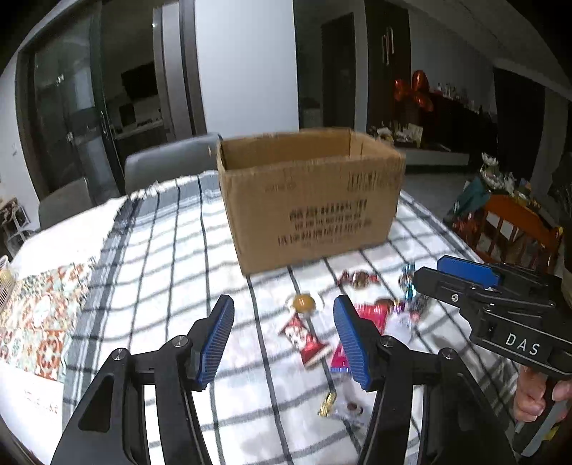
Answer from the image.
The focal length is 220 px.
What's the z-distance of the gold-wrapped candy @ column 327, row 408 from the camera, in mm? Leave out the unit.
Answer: 159
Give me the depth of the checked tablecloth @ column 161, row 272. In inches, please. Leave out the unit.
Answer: 12.3
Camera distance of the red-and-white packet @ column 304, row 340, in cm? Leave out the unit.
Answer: 20.6
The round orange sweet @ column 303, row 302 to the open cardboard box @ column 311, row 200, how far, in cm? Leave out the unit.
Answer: 11.7
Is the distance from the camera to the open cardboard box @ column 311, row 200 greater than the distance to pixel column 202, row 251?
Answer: No
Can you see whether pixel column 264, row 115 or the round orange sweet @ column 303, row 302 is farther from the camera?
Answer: pixel column 264, row 115
